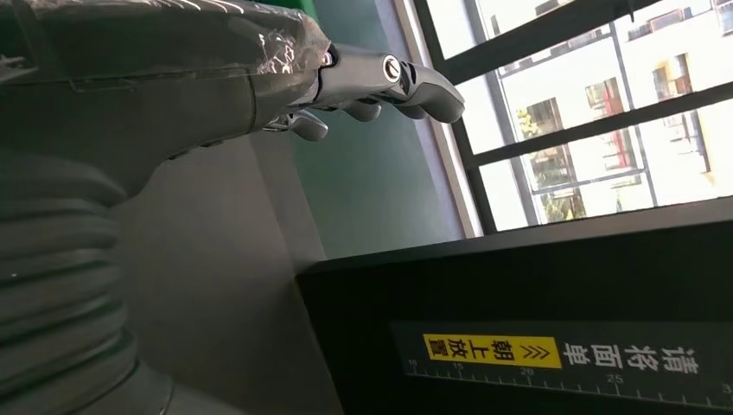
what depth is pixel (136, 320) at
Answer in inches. 8.6 inches
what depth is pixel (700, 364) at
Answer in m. 0.173 metres
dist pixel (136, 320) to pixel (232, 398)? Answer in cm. 8.8 centimetres
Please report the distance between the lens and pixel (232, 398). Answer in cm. 25.8 centimetres
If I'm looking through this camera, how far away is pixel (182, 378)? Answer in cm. 23.4 centimetres
